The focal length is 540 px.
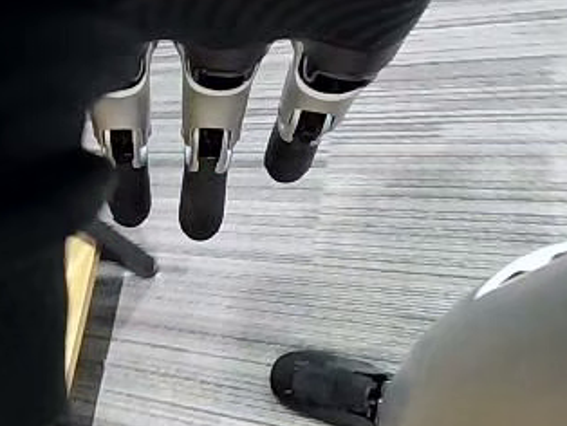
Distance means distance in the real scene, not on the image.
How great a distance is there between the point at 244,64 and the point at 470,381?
88 millimetres

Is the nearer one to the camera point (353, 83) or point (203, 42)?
point (203, 42)

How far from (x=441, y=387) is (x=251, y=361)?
44.4 centimetres

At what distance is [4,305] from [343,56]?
0.262ft

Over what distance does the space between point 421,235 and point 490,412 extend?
490mm

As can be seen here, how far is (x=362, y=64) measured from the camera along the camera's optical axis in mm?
112

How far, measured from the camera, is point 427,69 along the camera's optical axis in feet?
2.095

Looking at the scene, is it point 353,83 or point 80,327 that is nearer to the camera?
point 353,83

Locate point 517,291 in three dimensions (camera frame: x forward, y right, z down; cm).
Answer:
(14.6, 5.5, 2.0)

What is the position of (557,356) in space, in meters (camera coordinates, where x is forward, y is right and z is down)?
(0.122, 0.054, 0.029)

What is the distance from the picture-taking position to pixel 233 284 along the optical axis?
598 millimetres

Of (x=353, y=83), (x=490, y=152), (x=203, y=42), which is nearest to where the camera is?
(x=203, y=42)

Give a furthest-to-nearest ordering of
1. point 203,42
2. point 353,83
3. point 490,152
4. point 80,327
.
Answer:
point 490,152 → point 80,327 → point 353,83 → point 203,42

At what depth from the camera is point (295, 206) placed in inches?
24.21

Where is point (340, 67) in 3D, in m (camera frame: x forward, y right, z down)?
(0.116, 0.011, -0.029)

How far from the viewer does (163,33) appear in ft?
0.238

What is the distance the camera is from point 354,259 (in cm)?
58.2

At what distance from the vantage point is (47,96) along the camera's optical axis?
5.1cm

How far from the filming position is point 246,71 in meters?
0.127

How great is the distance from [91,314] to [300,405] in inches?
10.68

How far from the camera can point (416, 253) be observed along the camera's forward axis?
0.572 meters

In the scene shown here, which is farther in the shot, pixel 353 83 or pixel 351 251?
pixel 351 251

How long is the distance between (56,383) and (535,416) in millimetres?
71
